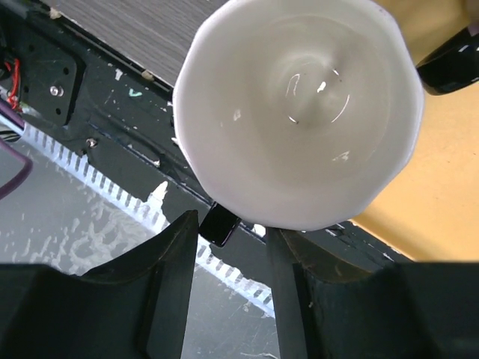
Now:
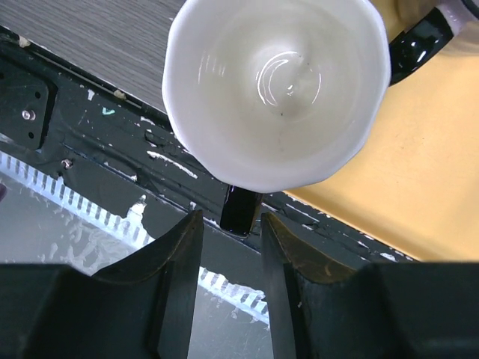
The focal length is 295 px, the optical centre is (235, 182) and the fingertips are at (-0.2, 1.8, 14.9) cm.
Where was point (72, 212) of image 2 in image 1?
[95, 191]
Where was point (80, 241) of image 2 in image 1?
[101, 219]
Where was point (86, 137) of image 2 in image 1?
[111, 117]
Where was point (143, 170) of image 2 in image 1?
[166, 157]
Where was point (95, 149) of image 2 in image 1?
[120, 130]
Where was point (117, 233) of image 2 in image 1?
[137, 216]
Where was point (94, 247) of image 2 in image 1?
[114, 226]
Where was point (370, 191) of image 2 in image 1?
[404, 204]
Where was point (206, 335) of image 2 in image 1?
[217, 323]
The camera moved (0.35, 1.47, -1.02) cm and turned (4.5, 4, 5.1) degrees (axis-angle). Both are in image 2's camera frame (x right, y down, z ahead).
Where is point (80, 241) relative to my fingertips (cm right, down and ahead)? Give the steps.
Same point in image 1: (101, 219)
Lens distortion: small
Corrected for the turn = (101, 219) rotated by (-4.5, -4, -5.1) degrees = (78, 258)
Parallax in y = 258 − 241 = 17 px
Pixels from centre = 258 − 182 = 76 px
Depth = (focal length × move down − pixels from centre × move ahead) / parallax = (295 × 1.47 − 76 × (-1.02)) / 17 = (433.65 − (-77.52)) / 17 = 511.17 / 17 = 30.1 cm
Right of the camera ≈ -16.0 cm
Down from the camera ≈ 6.1 cm
Offset = (right, down, depth) − fingertips = (-16.0, 6.1, 30.1) − (-0.2, 1.8, 14.9) = (-15.8, 4.3, 15.2) cm
Between the fingers? no
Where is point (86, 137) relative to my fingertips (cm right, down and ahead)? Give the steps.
Same point in image 1: (111, 117)
Lens distortion: small
Corrected for the turn = (111, 117) rotated by (-4.5, -4, -5.1) degrees = (83, 152)
Parallax in y = 152 − 137 = 15 px
Pixels from centre = 152 − 182 = -30 px
Depth = (focal length × move down − pixels from centre × move ahead) / parallax = (295 × 1.47 − (-30) × (-1.02)) / 15 = (433.65 − 30.6) / 15 = 403.05 / 15 = 26.9 cm
Right of the camera = (x − centre x) × depth / focal length = (86 − 235) × 26.9 / 295 = -13.6 cm
Down from the camera = (y − centre y) × depth / focal length = (137 − 182) × 26.9 / 295 = -4.1 cm
Offset = (right, down, depth) − fingertips = (-13.6, -4.1, 26.9) − (-0.2, 1.8, 14.9) = (-13.4, -5.9, 12.0) cm
Between the fingers? no
